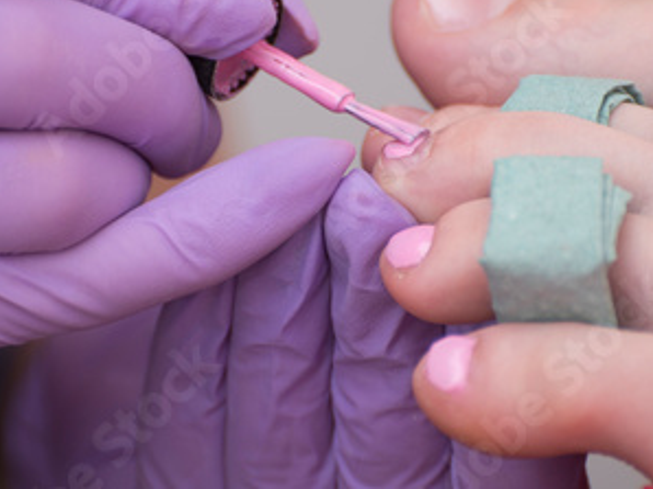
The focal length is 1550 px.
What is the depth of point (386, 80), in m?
0.336
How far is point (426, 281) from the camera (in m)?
0.208
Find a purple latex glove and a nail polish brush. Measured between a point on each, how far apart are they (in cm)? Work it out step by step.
Purple latex glove: at (257, 382), depth ≈ 22.9 cm
Nail polish brush: at (285, 71), depth ≈ 23.4 cm
Offset across the image ≈ 4.6 cm
Depth offset = 23.4 - 22.9 = 0.5 cm
Distance = √(offset across the image² + depth offset²) = √(4.6² + 0.5²) = 4.6 cm
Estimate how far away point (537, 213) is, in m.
0.203
